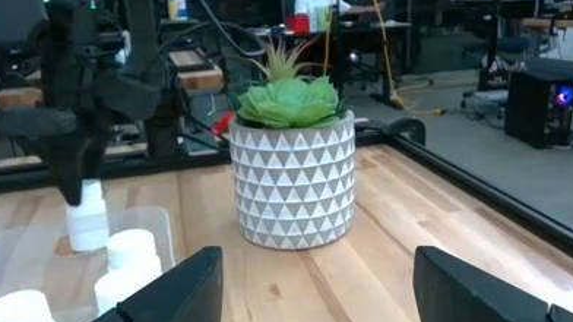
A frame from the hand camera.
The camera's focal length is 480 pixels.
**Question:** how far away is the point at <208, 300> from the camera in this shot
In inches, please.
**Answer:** about 3.4 inches

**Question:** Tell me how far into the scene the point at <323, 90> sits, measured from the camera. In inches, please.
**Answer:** about 18.7 inches

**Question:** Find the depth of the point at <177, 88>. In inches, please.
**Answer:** about 28.2 inches

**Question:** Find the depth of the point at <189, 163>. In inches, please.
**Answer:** about 29.4 inches

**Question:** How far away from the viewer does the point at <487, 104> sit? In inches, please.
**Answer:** about 156.1 inches

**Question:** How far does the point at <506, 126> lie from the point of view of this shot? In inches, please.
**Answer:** about 137.7 inches

